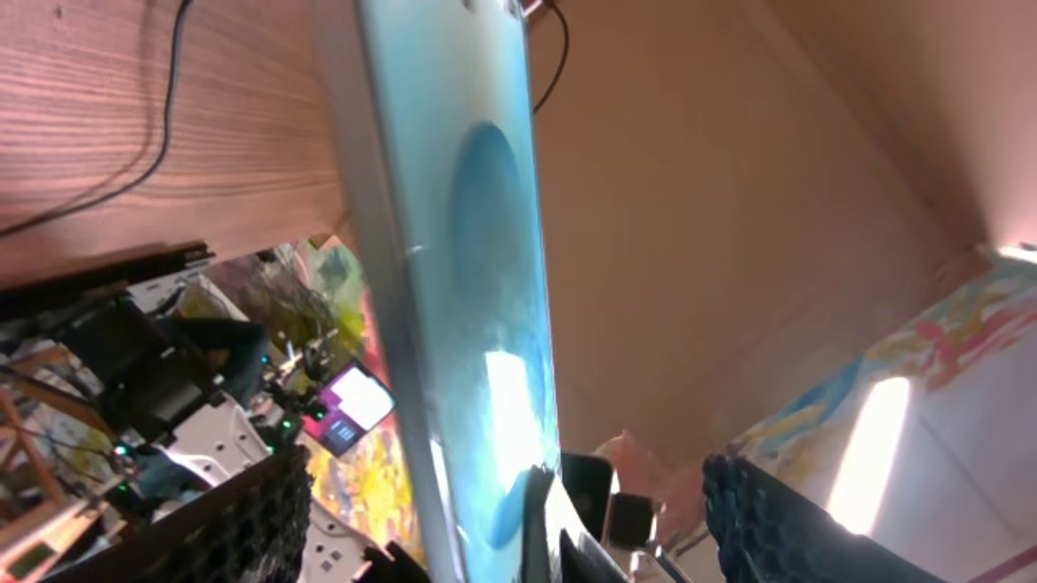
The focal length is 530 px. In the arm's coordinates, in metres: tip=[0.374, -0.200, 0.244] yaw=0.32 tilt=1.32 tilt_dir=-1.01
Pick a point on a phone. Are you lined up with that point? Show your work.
Phone: at (462, 277)
Spot straight below the gripper: (464, 429)
Error right in the image ≈ 0.019 m
Error up in the image ≈ -0.001 m
Image right, in the arm's axes = (cos(yaw), sin(yaw)) = (cos(0.32), sin(0.32)) = (0.949, 0.315)
Image up, in the arm's axes = (-sin(yaw), cos(yaw)) = (-0.315, 0.949)
Move = error right × image right + error up × image up = 0.019 × (0.949, 0.315) + (-0.001) × (-0.315, 0.949) = (0.018, 0.005) m
Goal = tip + move = (0.374, -0.200) + (0.018, 0.005) = (0.392, -0.195) m
Distance to move = √(0.018² + 0.005²) = 0.019 m
Lined up (within 0.02 m)? 0.019 < 0.02, so yes
